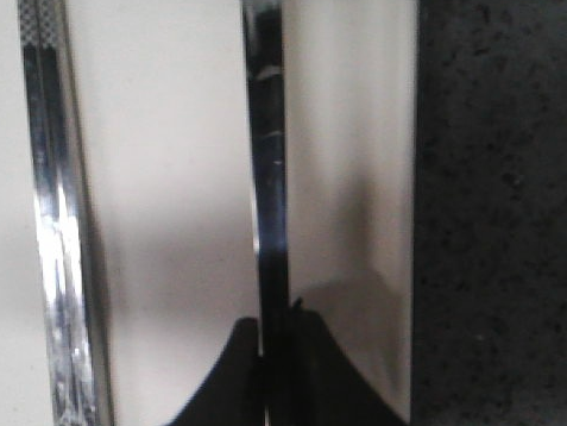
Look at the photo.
(1) Guess how far pixel (x=524, y=192) is from the lens. I need it in metres.
Solution: 0.122 meters.
(2) Please determine how far apart pixel (x=443, y=373) and pixel (x=524, y=192) are. I need it in metres.
Solution: 0.043 meters.
(3) Please compute the straight-line distance between pixel (x=245, y=257) and pixel (x=363, y=232). I need it in metres.
Solution: 0.026 meters.
